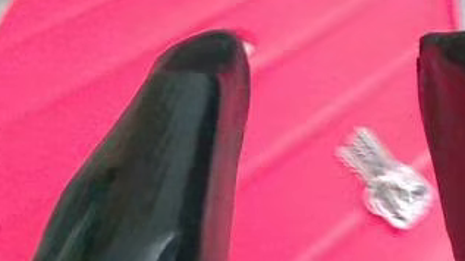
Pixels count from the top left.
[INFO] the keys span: 4.2 cm
